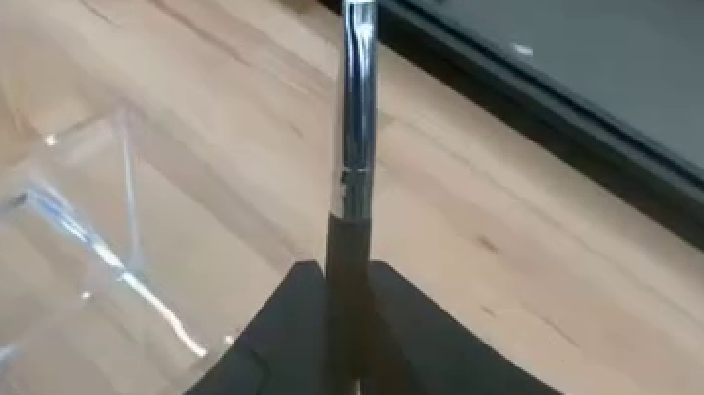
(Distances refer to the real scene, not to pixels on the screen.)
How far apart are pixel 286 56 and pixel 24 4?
0.128 metres

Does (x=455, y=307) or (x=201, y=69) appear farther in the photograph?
(x=201, y=69)

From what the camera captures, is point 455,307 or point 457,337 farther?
point 455,307

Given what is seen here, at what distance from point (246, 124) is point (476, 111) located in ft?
0.354

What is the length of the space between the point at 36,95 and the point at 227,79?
0.269 ft

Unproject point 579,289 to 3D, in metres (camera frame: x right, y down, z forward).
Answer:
(0.085, 0.035, 0.253)

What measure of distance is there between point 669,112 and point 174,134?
1671mm

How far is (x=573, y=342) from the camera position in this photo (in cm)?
23.8

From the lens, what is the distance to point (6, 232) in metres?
0.214

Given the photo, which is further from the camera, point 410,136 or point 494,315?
point 410,136

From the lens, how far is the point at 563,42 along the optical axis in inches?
69.98

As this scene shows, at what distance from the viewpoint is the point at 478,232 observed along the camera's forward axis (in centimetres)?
25.9

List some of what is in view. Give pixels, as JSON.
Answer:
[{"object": "brush", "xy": [345, 199]}]

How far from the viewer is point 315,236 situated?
241mm

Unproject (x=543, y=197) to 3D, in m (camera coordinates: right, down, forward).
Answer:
(0.079, 0.000, 0.279)

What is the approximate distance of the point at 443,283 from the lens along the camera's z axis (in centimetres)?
24.1

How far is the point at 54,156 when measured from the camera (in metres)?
0.238

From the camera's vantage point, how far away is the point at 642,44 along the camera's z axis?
1839 millimetres
